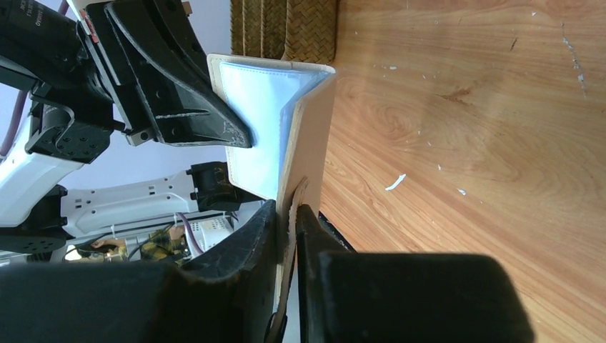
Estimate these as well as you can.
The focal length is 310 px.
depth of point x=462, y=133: 0.22 metres
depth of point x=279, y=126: 0.18 metres
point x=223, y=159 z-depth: 0.88 metres
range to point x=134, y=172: 0.79 metres
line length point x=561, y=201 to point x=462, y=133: 0.07 metres
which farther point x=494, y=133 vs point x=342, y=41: point x=342, y=41
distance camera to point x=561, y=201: 0.17 metres
